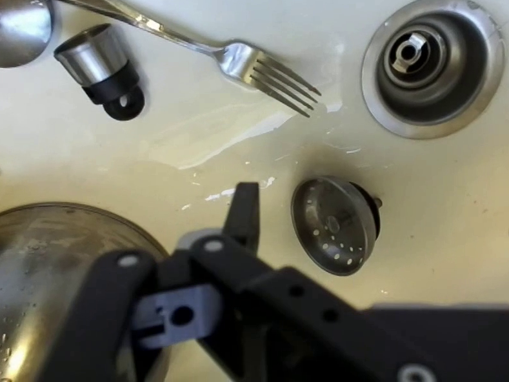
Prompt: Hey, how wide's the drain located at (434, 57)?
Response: My estimate is 11.1 cm.

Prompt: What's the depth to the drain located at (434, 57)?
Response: Somewhere near 35.9 cm.

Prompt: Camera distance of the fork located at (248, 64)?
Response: The depth is 33.0 cm.

